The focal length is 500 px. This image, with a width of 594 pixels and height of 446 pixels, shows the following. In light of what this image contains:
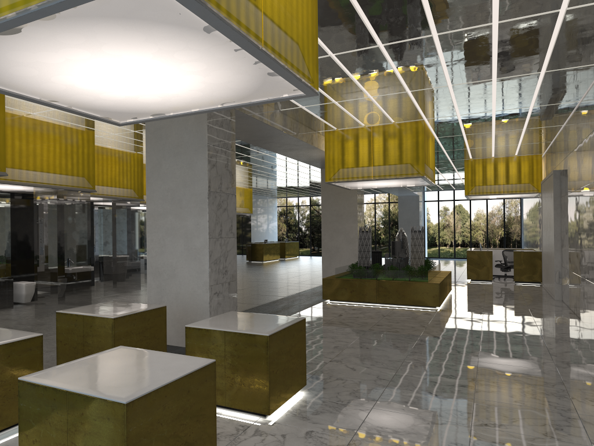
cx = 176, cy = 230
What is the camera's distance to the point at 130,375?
4.68 m

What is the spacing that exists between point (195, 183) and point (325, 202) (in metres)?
13.8

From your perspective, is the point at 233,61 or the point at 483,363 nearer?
the point at 233,61

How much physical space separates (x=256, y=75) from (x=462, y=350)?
8.25m

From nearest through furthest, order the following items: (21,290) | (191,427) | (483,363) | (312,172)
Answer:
(191,427) → (483,363) → (21,290) → (312,172)

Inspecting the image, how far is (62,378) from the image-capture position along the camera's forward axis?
180 inches

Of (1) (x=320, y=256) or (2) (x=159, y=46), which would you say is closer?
(2) (x=159, y=46)

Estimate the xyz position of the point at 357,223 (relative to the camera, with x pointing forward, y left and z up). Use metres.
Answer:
(22.07, -8.07, 0.30)

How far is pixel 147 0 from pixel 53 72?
188cm

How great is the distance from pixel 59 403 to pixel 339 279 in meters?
14.3

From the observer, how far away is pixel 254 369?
657 cm

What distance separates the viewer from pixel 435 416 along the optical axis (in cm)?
664

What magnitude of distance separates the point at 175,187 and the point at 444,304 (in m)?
11.2

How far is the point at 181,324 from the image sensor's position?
35.5 feet

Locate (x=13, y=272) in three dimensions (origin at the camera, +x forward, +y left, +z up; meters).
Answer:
(17.44, 5.75, -1.48)

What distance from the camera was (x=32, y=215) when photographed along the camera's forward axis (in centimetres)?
1817

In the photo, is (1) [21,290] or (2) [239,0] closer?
(2) [239,0]

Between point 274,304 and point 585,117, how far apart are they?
32.5ft

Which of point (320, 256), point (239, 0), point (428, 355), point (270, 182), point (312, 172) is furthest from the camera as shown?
point (320, 256)

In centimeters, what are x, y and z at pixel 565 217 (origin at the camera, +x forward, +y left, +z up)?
(1627, -1277, 43)

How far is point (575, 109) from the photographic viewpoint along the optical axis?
1400 cm

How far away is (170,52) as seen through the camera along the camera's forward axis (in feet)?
14.9

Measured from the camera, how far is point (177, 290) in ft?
35.7
